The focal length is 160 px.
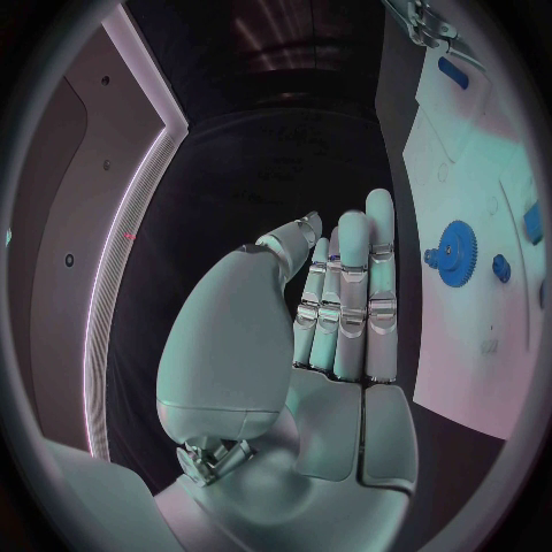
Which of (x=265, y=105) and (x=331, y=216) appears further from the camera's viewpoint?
(x=265, y=105)

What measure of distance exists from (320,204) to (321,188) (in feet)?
0.233

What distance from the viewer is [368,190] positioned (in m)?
0.596

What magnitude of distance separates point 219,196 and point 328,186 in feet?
1.866

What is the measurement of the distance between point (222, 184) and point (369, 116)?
95.1 centimetres

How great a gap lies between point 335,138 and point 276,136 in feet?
1.093

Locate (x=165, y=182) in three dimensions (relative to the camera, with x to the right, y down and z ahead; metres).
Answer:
(-0.915, -0.619, 0.985)

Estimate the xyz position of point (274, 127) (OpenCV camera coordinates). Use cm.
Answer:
(-2.4, -74.0, 79.5)

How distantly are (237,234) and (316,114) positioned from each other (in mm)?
766

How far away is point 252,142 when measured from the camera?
81.0 cm

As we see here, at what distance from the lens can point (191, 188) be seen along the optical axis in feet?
2.837

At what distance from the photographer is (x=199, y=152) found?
3.061ft

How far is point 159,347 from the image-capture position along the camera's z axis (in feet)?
2.324

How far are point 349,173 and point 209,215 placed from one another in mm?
723

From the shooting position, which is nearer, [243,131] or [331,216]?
[331,216]

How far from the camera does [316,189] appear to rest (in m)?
0.653

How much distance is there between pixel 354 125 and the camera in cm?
67.1

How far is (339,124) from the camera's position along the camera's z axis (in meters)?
0.694

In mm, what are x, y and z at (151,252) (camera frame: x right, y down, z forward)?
(-862, -138, 856)

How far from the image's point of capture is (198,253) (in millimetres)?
743
